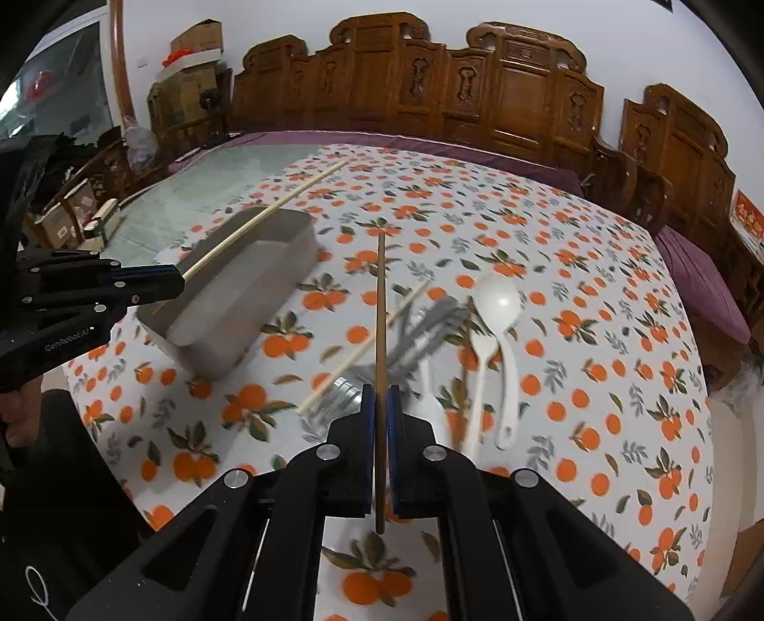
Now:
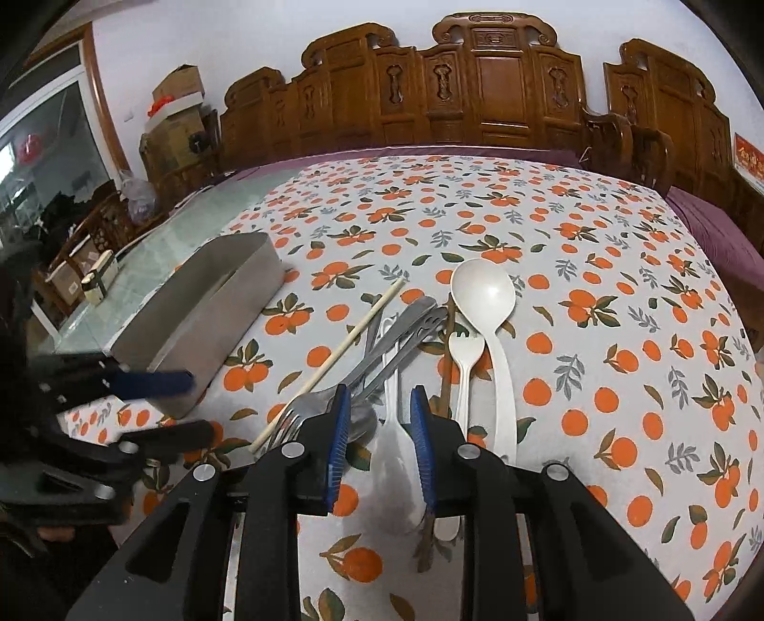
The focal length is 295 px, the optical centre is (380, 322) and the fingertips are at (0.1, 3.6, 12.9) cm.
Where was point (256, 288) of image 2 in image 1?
[298, 264]
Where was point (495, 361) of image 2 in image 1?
[506, 358]
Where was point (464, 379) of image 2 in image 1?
[482, 368]
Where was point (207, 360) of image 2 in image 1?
[246, 326]
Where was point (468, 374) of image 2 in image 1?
[484, 365]
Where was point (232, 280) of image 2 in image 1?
[285, 255]
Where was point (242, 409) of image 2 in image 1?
[285, 375]
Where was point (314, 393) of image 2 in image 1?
[357, 366]
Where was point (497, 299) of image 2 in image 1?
[507, 309]
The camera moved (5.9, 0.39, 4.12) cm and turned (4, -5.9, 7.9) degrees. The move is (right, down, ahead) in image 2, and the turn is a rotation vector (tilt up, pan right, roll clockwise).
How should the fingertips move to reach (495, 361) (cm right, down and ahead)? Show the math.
Same point in image 1: (506, 358)
Lens distortion: too large to triangulate
Depth by eye ~ 17.3 cm
Right of the camera ~ 7.2 cm
Down from the camera ~ 2.4 cm
Offset = (right, down, depth) - fingertips = (7.2, 2.4, 17.3) - (0.1, 3.6, 12.9) = (7.1, -1.2, 4.4) cm
Would the fingertips close on that exact spot? no
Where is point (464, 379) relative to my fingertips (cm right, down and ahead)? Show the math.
Same point in image 1: (482, 368)
Lens distortion: small
Corrected for the turn = (482, 368) rotated by (-4, 5.9, -7.9) degrees = (526, 374)
Parallax in x = 526 - 464 = 62 px
Pixels from centre = 526 - 380 = 146 px
Depth = (focal length * move right - pixels from centre * move ahead) / parallax = (295 * 5.9 - 146 * 4.12) / 62 = (1740.5 - 601.52) / 62 = 1138.98 / 62 = 18.4 cm
Right of the camera ~ 5.5 cm
Down from the camera ~ 3.7 cm
Offset = (right, down, depth) - fingertips = (5.5, 3.7, 18.4) - (0.1, 3.6, 12.9) = (5.4, 0.1, 5.5) cm
Would the fingertips close on that exact spot? no
